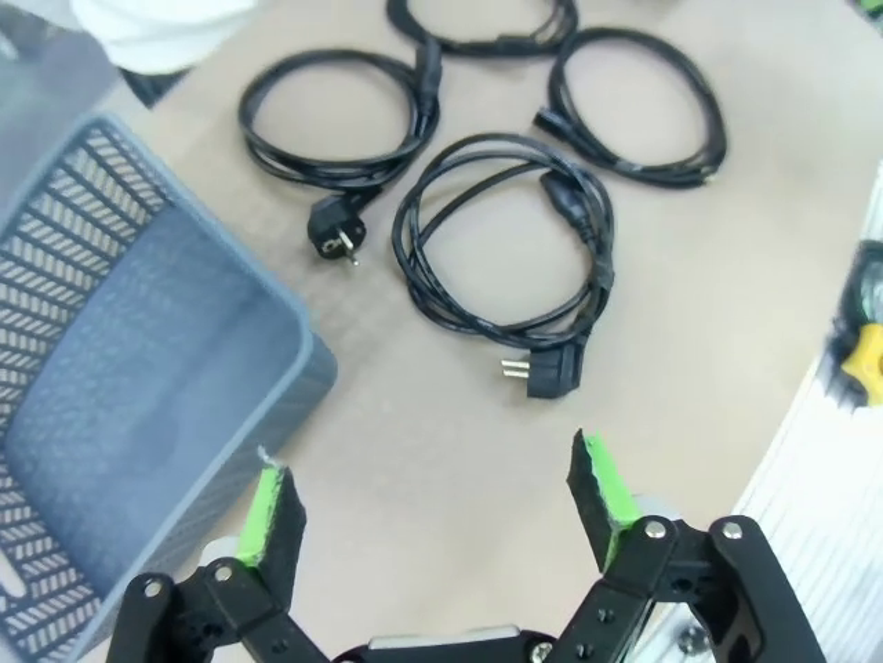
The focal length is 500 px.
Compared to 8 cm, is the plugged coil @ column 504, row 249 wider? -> yes
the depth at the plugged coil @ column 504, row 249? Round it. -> ~36 cm
